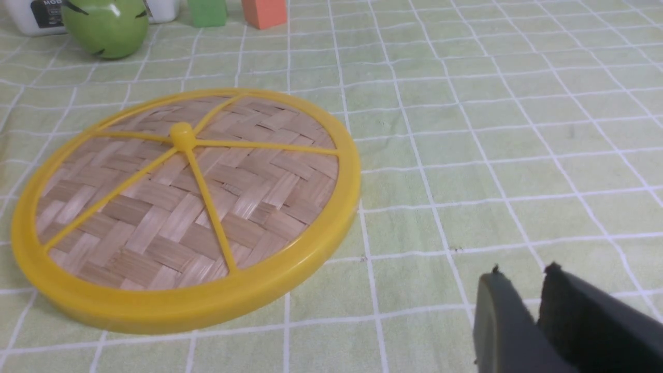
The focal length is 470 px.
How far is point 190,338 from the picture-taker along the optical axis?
248mm

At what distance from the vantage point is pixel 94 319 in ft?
0.812

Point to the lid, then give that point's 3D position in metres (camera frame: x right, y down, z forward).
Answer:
(155, 217), at (-0.108, 0.013, 0.273)

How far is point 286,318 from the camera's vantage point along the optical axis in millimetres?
255

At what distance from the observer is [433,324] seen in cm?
25.0

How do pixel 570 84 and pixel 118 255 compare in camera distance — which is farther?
pixel 570 84

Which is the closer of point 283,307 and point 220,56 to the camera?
point 283,307

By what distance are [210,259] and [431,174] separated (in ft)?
0.547

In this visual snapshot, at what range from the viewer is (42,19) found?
524mm

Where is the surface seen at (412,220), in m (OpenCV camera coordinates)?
(0.046, 0.017, 0.306)

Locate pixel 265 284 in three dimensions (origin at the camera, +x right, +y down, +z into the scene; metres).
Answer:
(-0.041, 0.048, 0.252)

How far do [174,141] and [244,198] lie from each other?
0.063 meters

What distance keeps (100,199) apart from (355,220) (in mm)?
157

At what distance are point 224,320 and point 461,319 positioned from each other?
12.7cm

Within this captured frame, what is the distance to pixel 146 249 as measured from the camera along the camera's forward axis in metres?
0.261

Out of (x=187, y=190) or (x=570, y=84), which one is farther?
(x=570, y=84)

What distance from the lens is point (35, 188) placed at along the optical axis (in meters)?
0.313

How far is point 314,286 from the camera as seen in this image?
27.0 cm
